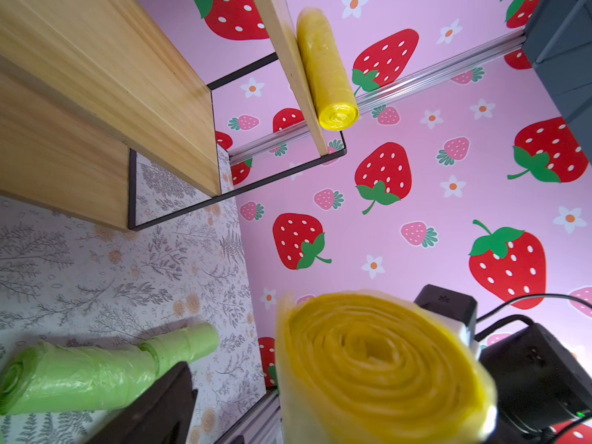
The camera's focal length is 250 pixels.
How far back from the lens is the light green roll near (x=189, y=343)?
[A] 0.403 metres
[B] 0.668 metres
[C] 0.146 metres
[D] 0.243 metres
A
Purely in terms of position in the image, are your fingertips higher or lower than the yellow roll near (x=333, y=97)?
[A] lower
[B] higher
A
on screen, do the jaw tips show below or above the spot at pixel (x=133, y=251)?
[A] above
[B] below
B
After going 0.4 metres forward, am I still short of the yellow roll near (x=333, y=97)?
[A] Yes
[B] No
B
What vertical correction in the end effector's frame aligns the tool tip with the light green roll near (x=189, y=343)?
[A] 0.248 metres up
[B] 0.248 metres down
B
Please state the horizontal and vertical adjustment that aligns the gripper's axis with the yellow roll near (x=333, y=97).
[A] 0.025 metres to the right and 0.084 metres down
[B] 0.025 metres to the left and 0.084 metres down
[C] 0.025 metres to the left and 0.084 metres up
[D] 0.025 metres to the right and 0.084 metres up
D
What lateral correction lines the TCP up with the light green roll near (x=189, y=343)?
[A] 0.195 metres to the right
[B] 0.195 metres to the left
B
